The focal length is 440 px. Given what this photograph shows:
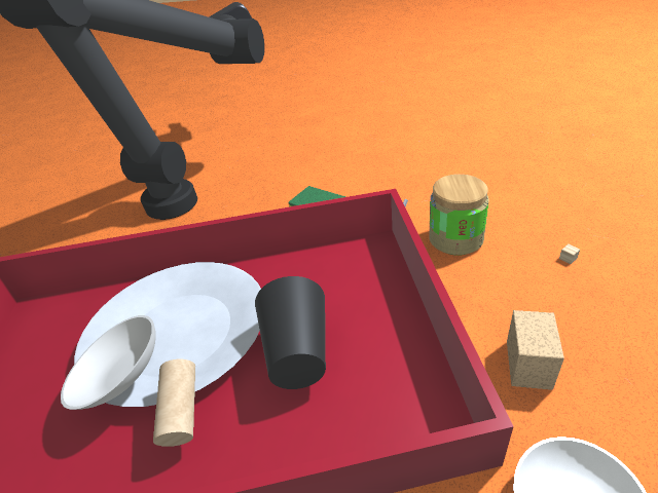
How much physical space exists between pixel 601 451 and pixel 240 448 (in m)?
0.35

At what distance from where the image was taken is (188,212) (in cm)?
83.7

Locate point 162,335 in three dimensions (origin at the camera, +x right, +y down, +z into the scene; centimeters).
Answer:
(-21.7, 11.7, 59.7)

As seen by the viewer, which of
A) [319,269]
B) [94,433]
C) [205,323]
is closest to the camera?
[94,433]

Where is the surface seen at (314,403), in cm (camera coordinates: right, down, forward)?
(-1.6, 17.5, 49.3)

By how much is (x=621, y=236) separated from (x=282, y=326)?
0.53 metres

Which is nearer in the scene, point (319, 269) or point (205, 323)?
point (205, 323)

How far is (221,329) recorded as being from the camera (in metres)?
0.59

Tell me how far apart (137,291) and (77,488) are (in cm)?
26.3

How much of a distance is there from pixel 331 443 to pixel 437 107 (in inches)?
34.43

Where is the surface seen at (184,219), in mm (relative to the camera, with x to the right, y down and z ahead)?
(-261, -49, 820)

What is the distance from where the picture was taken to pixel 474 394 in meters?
0.43

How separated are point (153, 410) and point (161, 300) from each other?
176 millimetres

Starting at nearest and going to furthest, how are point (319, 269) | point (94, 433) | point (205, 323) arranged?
point (94, 433)
point (205, 323)
point (319, 269)

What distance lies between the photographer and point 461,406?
18.28 inches

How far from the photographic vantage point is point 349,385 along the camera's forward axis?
0.50 meters

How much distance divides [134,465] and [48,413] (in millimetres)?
142

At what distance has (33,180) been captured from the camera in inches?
39.87

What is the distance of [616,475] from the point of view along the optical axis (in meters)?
0.38

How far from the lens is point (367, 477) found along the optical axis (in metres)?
0.38

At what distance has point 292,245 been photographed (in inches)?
27.84
